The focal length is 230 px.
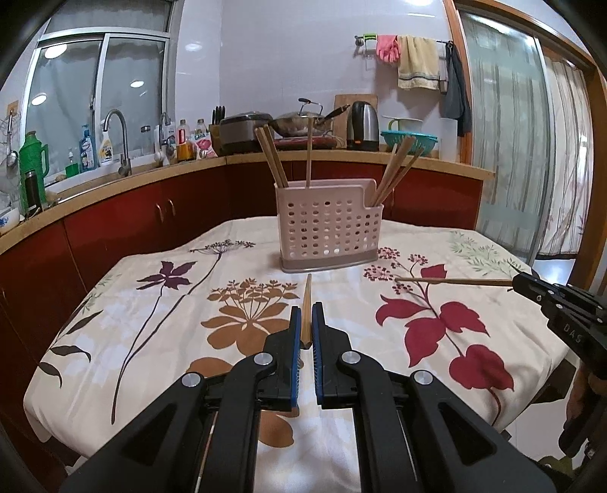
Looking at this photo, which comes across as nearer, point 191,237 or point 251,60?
point 191,237

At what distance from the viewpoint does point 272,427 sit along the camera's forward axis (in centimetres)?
16.1

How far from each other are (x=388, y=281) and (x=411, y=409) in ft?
1.076

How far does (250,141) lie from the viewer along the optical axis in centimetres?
107.5

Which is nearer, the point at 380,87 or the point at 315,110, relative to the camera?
the point at 315,110

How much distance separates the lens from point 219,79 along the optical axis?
53.81 inches

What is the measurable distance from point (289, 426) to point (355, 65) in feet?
5.124

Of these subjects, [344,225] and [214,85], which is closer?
[344,225]

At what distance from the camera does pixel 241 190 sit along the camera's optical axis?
1.043 m

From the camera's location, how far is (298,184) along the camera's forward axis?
0.384 metres

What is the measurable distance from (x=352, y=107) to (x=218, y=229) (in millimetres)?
710

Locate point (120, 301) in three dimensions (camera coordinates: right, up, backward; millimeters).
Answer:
(-329, -83, -311)

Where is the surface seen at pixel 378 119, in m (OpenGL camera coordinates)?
(0.415, 0.767, -1.108)

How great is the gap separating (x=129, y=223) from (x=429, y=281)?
2.824 feet

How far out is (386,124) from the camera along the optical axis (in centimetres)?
100.8

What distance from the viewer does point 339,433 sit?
0.155m

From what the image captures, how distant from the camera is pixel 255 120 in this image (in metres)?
1.048

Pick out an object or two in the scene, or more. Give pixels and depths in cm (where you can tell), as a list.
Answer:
- wooden counter [436, 161]: 64.1 cm
- wooden chopstick [307, 292]
- kettle [364, 125]: 83.2 cm
- pink perforated utensil holder [328, 224]: 37.0 cm
- white floral cloth [152, 322]: 27.5 cm
- sink tap [125, 150]: 83.7 cm
